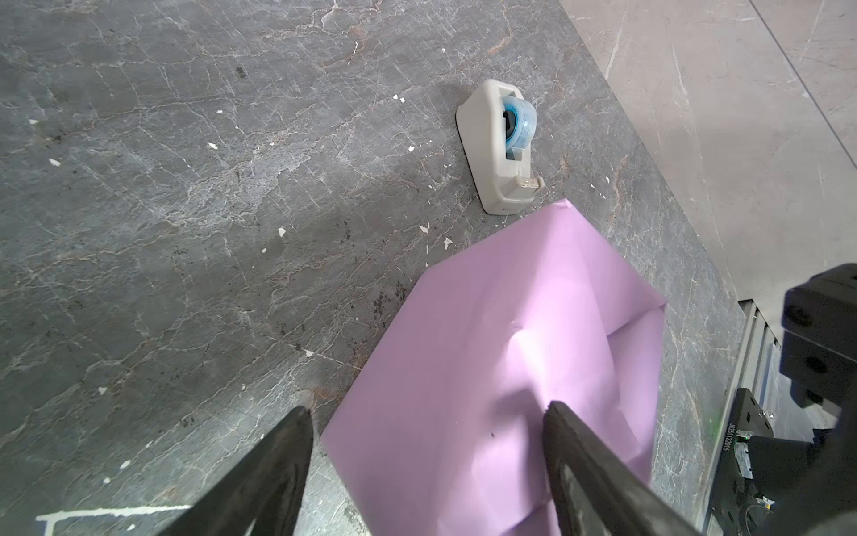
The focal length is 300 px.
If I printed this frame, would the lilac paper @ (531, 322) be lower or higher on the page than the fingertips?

Higher

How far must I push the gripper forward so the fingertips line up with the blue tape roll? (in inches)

9.5 in

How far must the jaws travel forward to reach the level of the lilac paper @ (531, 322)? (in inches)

0.7 in

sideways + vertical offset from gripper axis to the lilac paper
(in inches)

Right: 1.4 in, up: 0.9 in

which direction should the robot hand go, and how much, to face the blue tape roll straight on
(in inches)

Right: 3.5 in, up: 3.0 in

